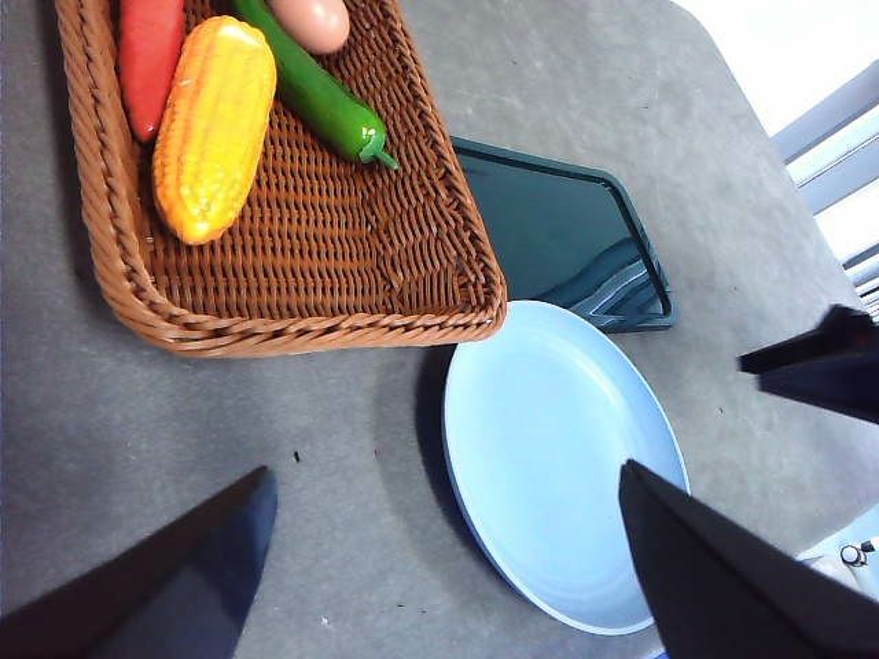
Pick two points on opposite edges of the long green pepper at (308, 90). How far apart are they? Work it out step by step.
Real size ≈ 3.0 cm
Edge pixels: (291, 108), (327, 72)
Apparent size = √((327 - 291)² + (108 - 72)²) = 51 px
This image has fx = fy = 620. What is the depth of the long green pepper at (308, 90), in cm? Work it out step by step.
Depth = focal length × real size / apparent size = 620 × 3.0 / 51 = 36.5 cm
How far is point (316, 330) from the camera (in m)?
0.258
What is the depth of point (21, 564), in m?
0.221
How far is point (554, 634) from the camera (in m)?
0.340
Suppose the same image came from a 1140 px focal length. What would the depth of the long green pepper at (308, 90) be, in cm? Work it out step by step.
Depth = focal length × real size / apparent size = 1140 × 3.0 / 51 = 67.1 cm
